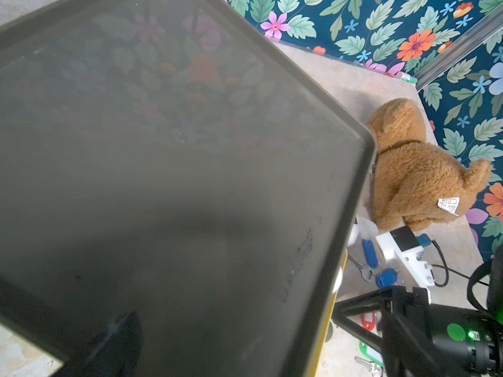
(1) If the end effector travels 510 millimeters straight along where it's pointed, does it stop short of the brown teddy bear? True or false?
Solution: False.
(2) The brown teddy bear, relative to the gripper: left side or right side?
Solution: Right.
